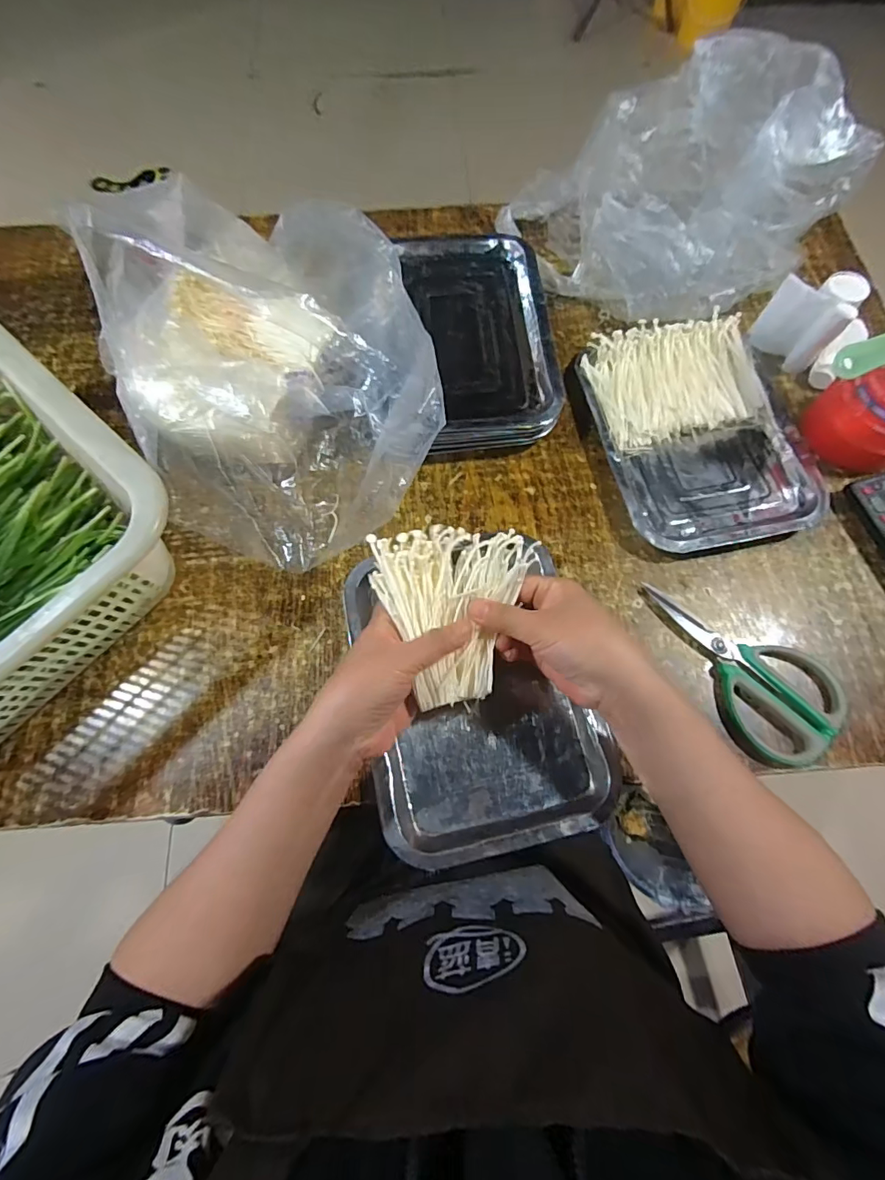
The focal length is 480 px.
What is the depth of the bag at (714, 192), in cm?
51.1
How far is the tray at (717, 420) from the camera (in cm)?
48.1
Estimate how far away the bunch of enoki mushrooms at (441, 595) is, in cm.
34.8
